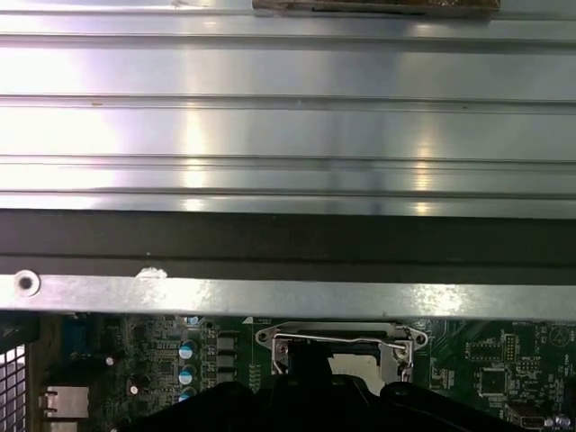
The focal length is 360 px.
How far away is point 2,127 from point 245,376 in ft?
0.723

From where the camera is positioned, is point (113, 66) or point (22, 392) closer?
point (22, 392)

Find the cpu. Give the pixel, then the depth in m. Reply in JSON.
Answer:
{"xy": [348, 362], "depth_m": 0.209}

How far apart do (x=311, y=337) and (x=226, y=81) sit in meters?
0.170

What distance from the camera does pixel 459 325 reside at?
21.7cm

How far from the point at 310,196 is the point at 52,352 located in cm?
17.5

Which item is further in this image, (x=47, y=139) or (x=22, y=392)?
(x=47, y=139)

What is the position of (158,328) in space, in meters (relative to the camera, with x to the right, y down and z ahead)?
(-0.079, 0.066, 0.218)

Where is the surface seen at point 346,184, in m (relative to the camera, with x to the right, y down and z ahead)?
(0.038, -0.023, 0.230)

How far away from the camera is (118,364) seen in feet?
0.716

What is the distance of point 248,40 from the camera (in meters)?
0.228

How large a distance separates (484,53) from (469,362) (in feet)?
0.641

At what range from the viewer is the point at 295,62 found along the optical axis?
230 millimetres

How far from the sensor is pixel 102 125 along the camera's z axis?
0.227 m

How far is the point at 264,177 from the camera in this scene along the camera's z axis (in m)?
0.230

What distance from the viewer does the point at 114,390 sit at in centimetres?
21.8

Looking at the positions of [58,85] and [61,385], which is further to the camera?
[58,85]

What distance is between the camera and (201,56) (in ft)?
0.750
